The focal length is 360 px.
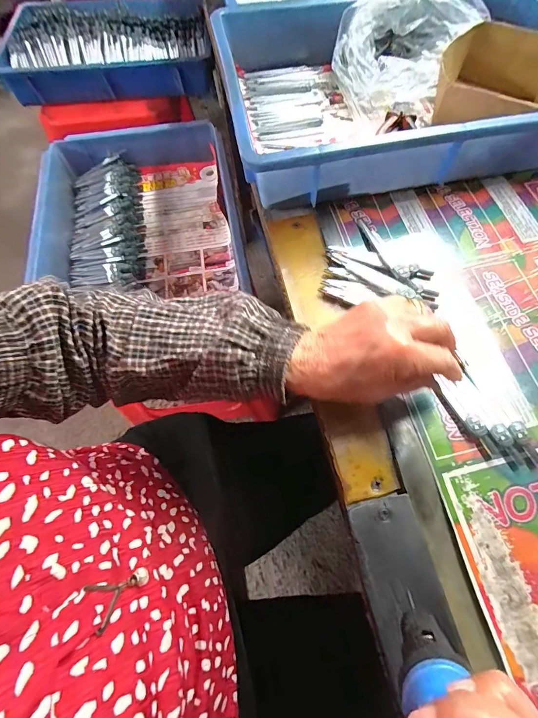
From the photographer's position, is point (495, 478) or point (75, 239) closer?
point (495, 478)

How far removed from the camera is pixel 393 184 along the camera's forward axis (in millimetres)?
380

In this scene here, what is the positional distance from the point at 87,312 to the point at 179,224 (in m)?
0.37

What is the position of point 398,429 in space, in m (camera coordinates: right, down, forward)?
(0.109, 0.057, 0.294)

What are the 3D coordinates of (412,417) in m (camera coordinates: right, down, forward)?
(0.122, 0.048, 0.297)

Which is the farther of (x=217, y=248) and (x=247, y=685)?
(x=217, y=248)

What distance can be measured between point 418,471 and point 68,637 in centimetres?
24.5

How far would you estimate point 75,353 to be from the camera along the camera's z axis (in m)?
0.29

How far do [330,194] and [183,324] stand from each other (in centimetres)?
22.7

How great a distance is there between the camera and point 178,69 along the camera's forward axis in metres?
0.68

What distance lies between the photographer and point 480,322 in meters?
0.33

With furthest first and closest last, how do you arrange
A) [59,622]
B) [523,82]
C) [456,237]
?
[523,82]
[456,237]
[59,622]

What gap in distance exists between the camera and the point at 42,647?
20.2cm

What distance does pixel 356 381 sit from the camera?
24.1 centimetres

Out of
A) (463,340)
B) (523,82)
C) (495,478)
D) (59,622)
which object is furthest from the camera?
(523,82)

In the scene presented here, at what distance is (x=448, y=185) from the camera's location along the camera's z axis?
39.2 cm

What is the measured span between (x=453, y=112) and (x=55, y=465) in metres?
0.51

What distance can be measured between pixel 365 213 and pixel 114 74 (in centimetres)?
64.5

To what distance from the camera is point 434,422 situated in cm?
29.5

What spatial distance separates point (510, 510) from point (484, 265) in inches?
9.10

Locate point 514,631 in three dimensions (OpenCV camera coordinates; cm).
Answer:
(16.3, 17.9, 24.0)

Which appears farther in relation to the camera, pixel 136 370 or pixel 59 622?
pixel 136 370

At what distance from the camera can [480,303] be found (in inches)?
13.23
